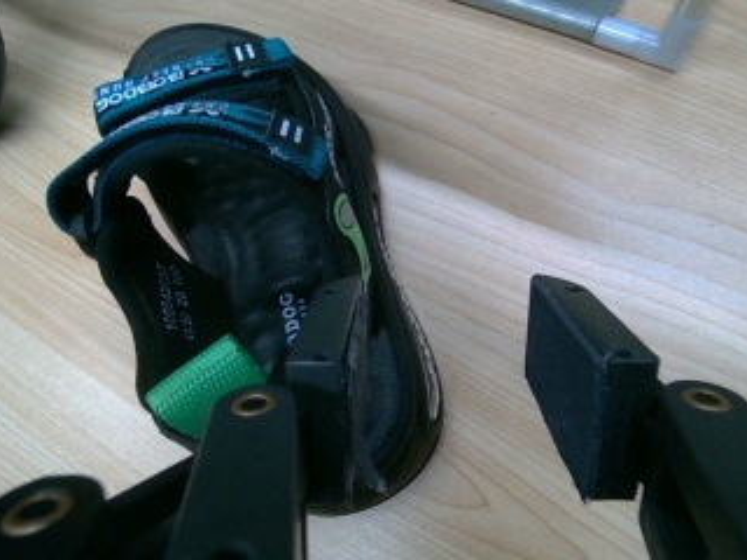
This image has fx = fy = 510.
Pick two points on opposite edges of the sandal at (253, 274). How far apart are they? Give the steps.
Real size ≈ 8.6 cm
Edges: (134, 332), (376, 215)
Apparent size = √((376 - 134)² + (332 - 215)²) = 269 px
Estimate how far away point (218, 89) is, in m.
0.161
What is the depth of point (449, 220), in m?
0.200
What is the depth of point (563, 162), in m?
0.200
